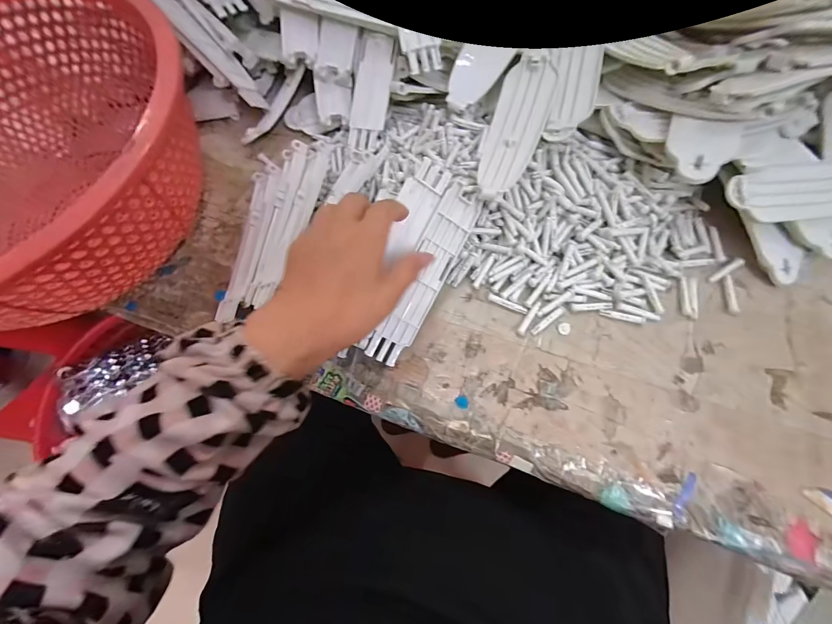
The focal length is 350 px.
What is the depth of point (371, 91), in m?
0.37
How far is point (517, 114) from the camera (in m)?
0.33
